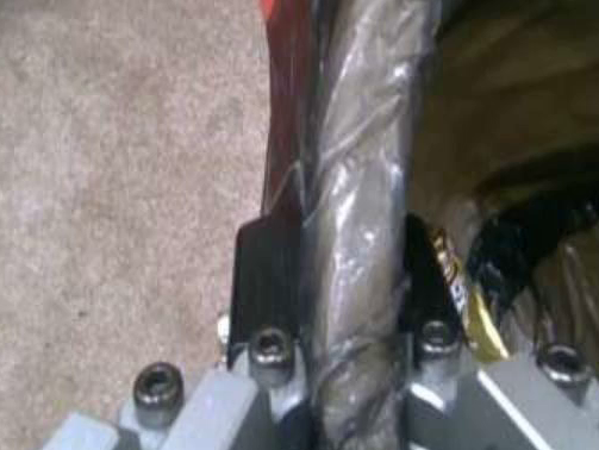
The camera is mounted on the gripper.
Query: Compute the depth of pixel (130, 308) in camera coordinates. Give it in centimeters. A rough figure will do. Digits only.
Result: 47
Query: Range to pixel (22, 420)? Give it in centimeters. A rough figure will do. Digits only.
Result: 41
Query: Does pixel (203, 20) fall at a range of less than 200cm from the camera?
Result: yes
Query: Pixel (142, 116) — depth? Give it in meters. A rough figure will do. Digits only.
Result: 0.58
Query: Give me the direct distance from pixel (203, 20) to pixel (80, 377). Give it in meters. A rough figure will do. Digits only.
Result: 0.36
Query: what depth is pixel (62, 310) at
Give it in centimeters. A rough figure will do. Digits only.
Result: 46
